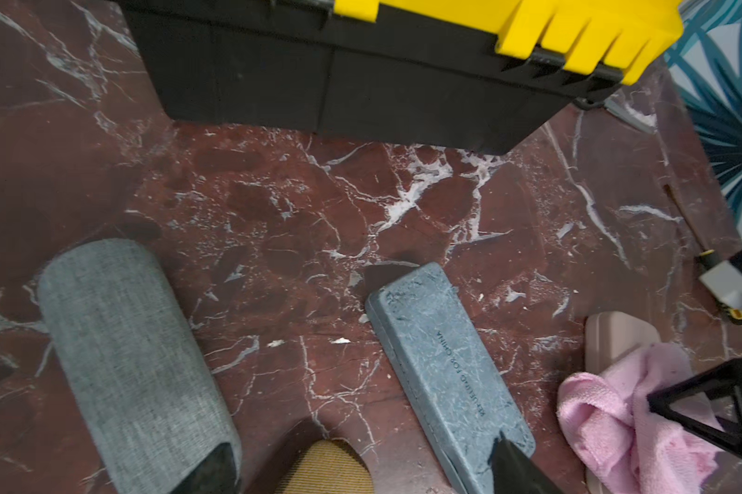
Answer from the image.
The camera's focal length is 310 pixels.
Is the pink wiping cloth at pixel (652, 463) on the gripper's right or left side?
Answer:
Right, no doubt.
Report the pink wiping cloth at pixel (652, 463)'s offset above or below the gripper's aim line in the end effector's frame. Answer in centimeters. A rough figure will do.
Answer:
Shift 14 cm down.
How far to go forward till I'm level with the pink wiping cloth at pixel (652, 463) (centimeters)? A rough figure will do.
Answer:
The pink wiping cloth at pixel (652, 463): 9 cm.
